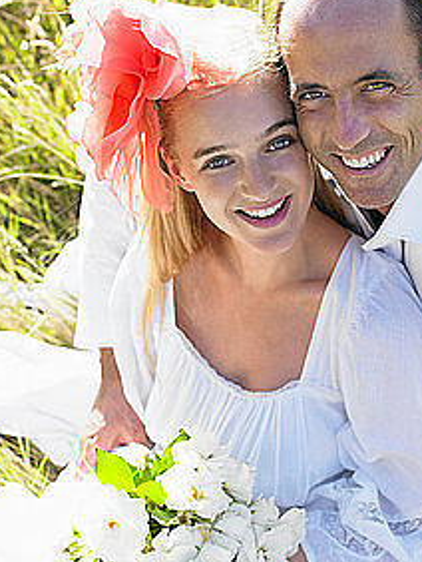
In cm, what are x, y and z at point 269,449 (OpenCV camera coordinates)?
(11, 31, 247)

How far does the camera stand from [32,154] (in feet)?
11.8

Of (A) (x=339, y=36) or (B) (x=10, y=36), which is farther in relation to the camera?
(B) (x=10, y=36)

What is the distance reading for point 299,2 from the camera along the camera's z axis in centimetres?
209

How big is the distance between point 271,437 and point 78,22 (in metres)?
0.82

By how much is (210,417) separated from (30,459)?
829 mm

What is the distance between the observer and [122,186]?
2.37 m

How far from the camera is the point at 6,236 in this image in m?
3.44

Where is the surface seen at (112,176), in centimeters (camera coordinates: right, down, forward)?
(-17, -18, 235)

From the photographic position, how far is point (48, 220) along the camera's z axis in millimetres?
3633

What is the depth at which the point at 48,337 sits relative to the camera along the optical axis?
3341mm

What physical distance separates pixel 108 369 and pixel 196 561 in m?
0.75

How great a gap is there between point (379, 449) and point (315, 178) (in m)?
0.49

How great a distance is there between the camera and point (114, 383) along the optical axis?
2858 millimetres

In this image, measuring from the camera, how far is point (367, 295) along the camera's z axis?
2320mm

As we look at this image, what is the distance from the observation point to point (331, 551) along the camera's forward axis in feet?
7.74

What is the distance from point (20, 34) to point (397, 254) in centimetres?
185

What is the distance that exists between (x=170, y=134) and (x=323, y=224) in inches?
13.6

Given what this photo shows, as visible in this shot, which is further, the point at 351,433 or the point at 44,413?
the point at 44,413

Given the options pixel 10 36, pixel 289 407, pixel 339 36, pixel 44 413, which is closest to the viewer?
pixel 339 36

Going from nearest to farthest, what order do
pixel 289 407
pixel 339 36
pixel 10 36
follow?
1. pixel 339 36
2. pixel 289 407
3. pixel 10 36

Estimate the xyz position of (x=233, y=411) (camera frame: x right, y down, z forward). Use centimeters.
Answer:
(4, 24, 248)

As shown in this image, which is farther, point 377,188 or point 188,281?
point 188,281
